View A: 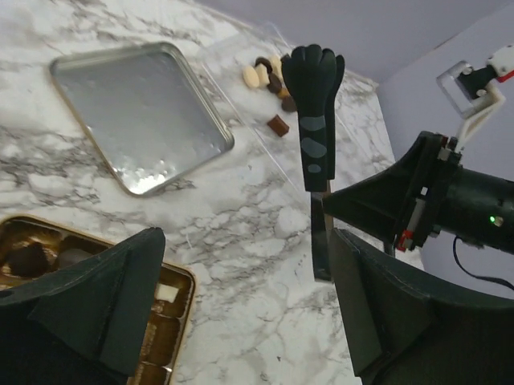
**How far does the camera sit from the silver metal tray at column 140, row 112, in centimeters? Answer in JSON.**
{"result_cm": 40.9}

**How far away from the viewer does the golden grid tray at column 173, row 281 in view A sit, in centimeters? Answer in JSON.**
{"result_cm": 32.7}

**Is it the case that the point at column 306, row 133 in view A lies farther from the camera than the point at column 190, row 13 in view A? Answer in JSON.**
{"result": false}

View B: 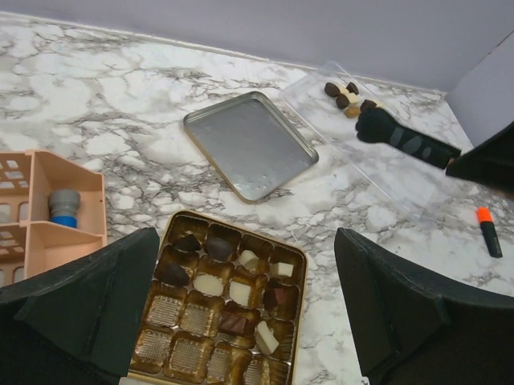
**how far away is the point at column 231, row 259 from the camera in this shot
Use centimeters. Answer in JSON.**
{"result_cm": 38.2}

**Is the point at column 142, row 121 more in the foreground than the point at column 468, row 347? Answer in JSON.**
{"result": false}

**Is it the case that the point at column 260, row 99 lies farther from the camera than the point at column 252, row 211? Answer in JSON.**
{"result": true}

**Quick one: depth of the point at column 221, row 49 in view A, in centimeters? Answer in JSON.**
{"result_cm": 53.6}

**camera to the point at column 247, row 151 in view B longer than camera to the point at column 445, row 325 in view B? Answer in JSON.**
{"result": true}

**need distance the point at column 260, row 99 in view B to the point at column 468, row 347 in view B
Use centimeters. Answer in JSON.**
{"result_cm": 58.9}

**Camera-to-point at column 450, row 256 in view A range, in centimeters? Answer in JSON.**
{"result_cm": 70.4}

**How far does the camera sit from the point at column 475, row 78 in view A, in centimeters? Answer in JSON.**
{"result_cm": 22.9}

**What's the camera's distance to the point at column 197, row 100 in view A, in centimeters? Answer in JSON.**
{"result_cm": 47.1}

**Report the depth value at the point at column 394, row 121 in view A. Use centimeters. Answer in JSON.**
{"result_cm": 83.2}

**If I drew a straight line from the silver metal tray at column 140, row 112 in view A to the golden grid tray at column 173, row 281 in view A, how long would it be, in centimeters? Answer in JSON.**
{"result_cm": 22.3}

